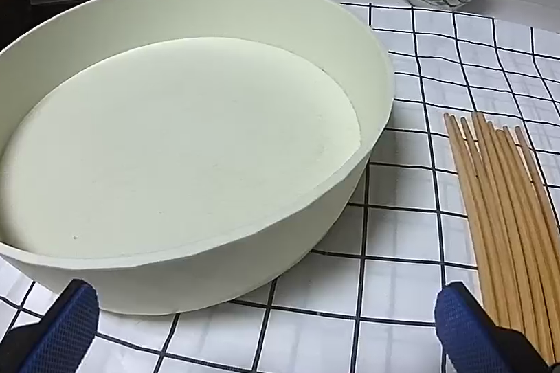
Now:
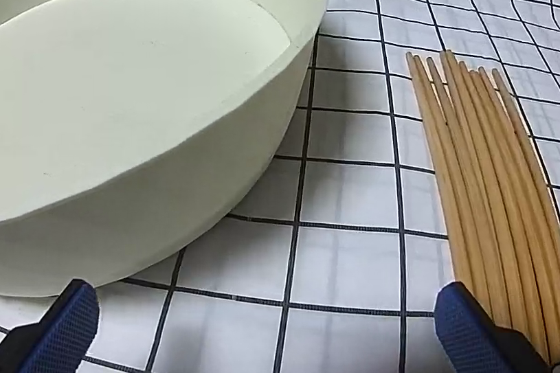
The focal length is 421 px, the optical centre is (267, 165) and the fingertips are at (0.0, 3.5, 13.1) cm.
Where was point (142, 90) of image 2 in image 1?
[233, 146]
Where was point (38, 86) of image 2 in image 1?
[135, 134]
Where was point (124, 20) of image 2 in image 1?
[204, 78]
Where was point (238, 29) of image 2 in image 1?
[307, 93]
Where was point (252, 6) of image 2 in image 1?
[318, 72]
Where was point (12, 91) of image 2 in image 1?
[110, 136]
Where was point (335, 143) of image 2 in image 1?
[389, 192]
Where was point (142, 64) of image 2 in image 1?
[229, 122]
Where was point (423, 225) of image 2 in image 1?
[458, 259]
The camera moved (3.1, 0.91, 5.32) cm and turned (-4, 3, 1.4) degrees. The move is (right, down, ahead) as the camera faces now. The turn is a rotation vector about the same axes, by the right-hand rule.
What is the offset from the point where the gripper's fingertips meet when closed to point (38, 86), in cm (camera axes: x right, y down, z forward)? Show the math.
In image 1: (135, 134)
Lens distortion: too large to triangulate
Estimated depth: about 22.4 cm
Right of the camera: about -13.9 cm
Down from the camera: about -4.8 cm
Offset = (right, down, depth) - fingertips = (-13.9, -4.8, 22.4) - (0.0, 3.5, 13.1) = (-13.9, -8.3, 9.3) cm
If I closed now, would that point be between the fingertips? no
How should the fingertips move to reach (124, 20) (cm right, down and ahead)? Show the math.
In image 1: (204, 78)
Lens distortion: too large to triangulate
Estimated depth: about 26.8 cm
Right of the camera: about -9.9 cm
Down from the camera: about -10.1 cm
Offset = (right, down, depth) - fingertips = (-9.9, -10.1, 26.8) - (0.0, 3.5, 13.1) = (-9.9, -13.6, 13.7) cm
If I closed now, would that point be between the fingertips? no
